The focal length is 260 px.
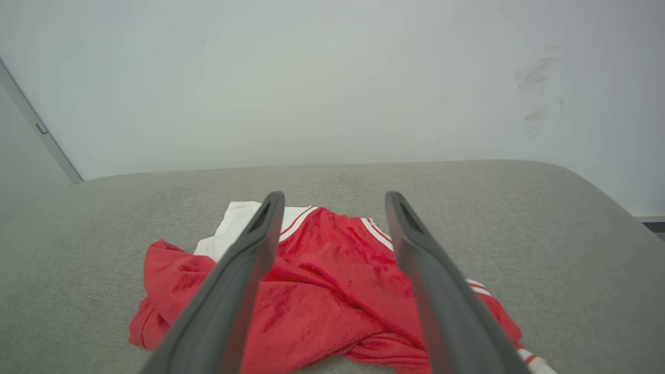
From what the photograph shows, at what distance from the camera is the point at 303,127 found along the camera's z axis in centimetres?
66.1

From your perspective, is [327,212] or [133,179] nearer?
[327,212]

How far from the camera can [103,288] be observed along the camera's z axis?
0.950ft

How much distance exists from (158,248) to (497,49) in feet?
2.268

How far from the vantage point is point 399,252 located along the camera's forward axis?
0.089 meters

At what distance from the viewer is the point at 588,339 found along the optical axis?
197mm

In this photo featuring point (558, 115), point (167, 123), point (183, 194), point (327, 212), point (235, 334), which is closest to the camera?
point (235, 334)

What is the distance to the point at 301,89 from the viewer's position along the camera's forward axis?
0.611m

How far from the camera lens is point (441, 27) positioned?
0.511 meters

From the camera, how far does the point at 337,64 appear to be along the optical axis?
0.572m

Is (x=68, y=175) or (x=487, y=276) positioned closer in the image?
(x=487, y=276)

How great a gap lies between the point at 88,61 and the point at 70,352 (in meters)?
0.747

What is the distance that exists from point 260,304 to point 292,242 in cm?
10.2

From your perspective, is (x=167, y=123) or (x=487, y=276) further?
(x=167, y=123)

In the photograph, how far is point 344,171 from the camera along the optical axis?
0.475m

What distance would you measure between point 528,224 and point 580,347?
0.149 metres

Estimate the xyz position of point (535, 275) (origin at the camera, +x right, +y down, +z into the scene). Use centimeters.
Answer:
(20.9, 9.4, 25.0)

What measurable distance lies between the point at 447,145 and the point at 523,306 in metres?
0.478

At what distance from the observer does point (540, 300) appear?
0.230 metres

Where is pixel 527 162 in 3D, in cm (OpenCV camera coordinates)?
(36.4, -3.9, 46.0)

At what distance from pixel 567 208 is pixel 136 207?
0.670 meters

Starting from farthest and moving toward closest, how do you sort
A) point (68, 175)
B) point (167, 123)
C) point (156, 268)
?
point (68, 175)
point (167, 123)
point (156, 268)

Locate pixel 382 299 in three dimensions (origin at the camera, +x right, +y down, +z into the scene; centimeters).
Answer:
(4.5, 10.0, 21.8)
